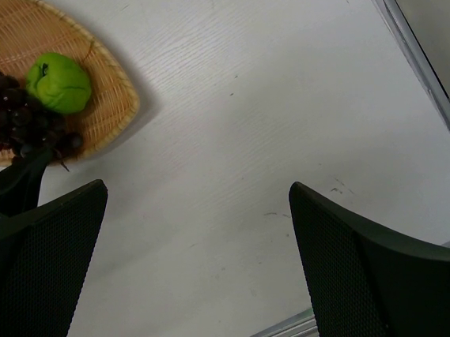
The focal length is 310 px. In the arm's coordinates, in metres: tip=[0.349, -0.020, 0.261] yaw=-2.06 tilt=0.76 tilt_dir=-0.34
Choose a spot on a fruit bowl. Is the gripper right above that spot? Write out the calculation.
Fruit bowl: at (18, 27)
Going straight down, the gripper lands at: (233, 139)
Error right in the image ≈ -0.263 m
Error up in the image ≈ 0.136 m
Image right, in the arm's axes = (cos(yaw), sin(yaw)) = (cos(-2.06), sin(-2.06)) = (-0.470, -0.883)
Image up, in the arm's axes = (-sin(yaw), cos(yaw)) = (0.883, -0.470)
Move = error right × image right + error up × image up = -0.263 × (-0.470, -0.883) + 0.136 × (0.883, -0.470) = (0.244, 0.168) m
Goal = tip + move = (0.349, -0.020) + (0.244, 0.168) = (0.593, 0.148) m
Distance to move = √(0.244² + 0.168²) = 0.296 m
Lined up (within 0.02 m)? 0.296 ≥ 0.02, so no
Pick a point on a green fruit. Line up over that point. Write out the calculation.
Green fruit: at (57, 80)
Going straight down, the gripper lands at: (233, 139)
Error right in the image ≈ -0.187 m
Error up in the image ≈ 0.067 m
Image right, in the arm's axes = (cos(yaw), sin(yaw)) = (cos(-2.06), sin(-2.06)) = (-0.470, -0.883)
Image up, in the arm's axes = (-sin(yaw), cos(yaw)) = (0.883, -0.470)
Move = error right × image right + error up × image up = -0.187 × (-0.470, -0.883) + 0.067 × (0.883, -0.470) = (0.147, 0.134) m
Goal = tip + move = (0.349, -0.020) + (0.147, 0.134) = (0.496, 0.114) m
Distance to move = √(0.147² + 0.134²) = 0.199 m
Already lined up (within 0.02 m)? 0.199 ≥ 0.02, so no
